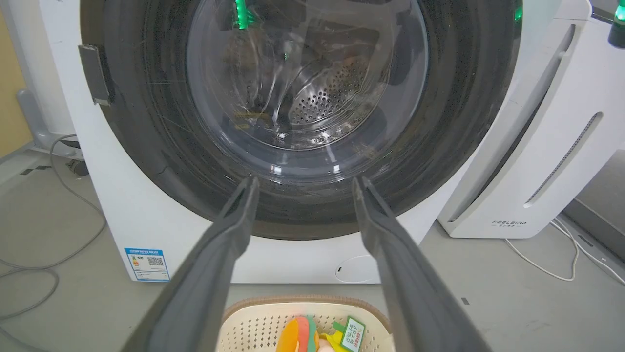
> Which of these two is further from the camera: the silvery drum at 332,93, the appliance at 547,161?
That's the appliance.
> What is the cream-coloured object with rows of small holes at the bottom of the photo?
A plastic basket
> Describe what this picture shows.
Two dark gripper fingers point toward a white front-loading washing machine with a round dark-rimmed door, with a basket of colourful items below and another white appliance to the right.
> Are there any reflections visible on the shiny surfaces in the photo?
Yes, bright green light and other glare reflect off the glossy round door.
